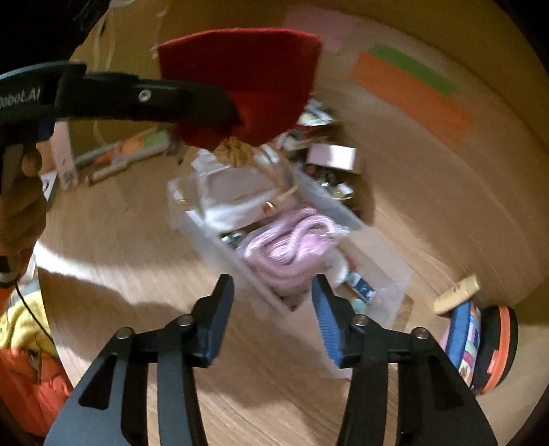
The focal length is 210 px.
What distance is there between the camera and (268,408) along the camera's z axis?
151 millimetres

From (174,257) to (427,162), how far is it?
1.250ft

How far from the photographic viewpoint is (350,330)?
0.244 ft

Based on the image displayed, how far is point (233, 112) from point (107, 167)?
0.330 metres

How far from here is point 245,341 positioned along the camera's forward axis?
0.194 meters

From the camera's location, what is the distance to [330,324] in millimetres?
85

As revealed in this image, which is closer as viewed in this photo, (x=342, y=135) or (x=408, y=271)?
(x=408, y=271)

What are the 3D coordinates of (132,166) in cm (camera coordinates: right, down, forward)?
(-24.6, -10.9, 30.8)

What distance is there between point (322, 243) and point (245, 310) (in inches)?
4.45

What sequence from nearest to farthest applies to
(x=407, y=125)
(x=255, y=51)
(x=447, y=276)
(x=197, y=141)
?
1. (x=255, y=51)
2. (x=197, y=141)
3. (x=407, y=125)
4. (x=447, y=276)

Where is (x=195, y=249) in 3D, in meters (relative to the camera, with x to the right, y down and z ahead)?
(-0.093, 0.026, 0.247)

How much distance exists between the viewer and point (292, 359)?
19.3cm

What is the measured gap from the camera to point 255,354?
187mm

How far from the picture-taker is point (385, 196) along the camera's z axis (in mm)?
325

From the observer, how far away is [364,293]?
0.867 ft

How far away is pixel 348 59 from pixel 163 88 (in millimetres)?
342

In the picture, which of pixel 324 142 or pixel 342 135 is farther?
pixel 342 135
